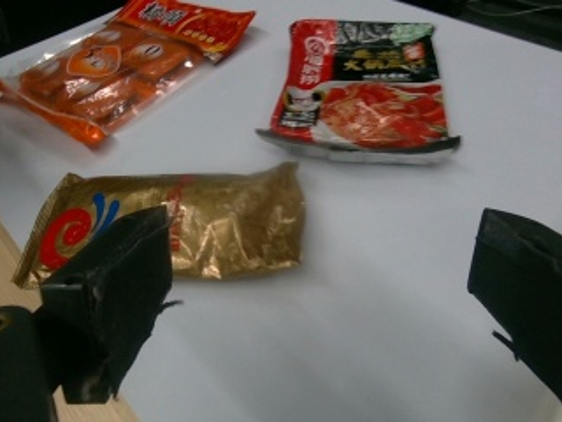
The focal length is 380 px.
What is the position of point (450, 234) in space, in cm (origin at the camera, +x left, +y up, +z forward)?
(-11.8, -1.6, 26.5)

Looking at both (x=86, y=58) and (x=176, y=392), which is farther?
(x=86, y=58)

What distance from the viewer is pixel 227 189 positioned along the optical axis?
26.1cm

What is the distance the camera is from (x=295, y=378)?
8.38 inches

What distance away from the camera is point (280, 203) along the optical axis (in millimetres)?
259

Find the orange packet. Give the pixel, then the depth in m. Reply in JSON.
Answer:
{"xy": [113, 60], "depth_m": 0.393}

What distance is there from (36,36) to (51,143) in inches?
13.02

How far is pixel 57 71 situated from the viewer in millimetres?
379

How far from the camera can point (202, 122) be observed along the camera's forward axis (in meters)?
0.357

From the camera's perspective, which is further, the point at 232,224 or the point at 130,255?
the point at 232,224

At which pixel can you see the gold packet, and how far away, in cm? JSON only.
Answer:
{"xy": [201, 218], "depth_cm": 24.9}

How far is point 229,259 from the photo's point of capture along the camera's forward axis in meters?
0.239

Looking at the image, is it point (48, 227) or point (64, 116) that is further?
point (64, 116)

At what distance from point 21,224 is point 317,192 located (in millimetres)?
230

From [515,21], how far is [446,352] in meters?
1.908

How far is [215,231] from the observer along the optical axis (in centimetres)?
24.5

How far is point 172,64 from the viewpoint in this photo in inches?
15.50

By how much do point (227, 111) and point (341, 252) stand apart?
18.5 centimetres

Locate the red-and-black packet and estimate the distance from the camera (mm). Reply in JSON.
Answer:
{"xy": [367, 87], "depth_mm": 324}

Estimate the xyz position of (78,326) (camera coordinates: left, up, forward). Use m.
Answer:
(0.034, -0.019, 0.064)
